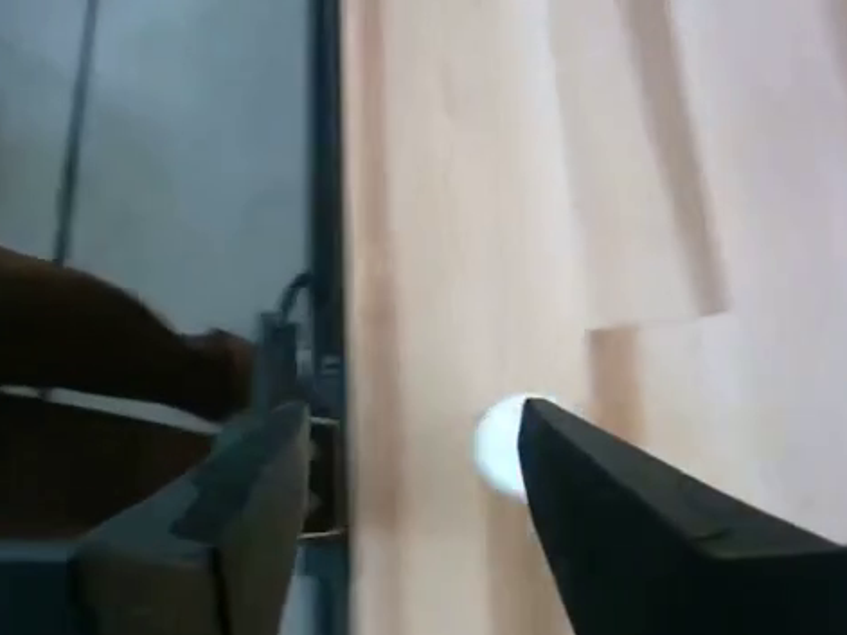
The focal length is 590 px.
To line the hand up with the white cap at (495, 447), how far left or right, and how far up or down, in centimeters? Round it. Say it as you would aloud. two centimetres to the right, three centimetres down
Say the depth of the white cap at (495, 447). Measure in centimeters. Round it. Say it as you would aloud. fifteen centimetres
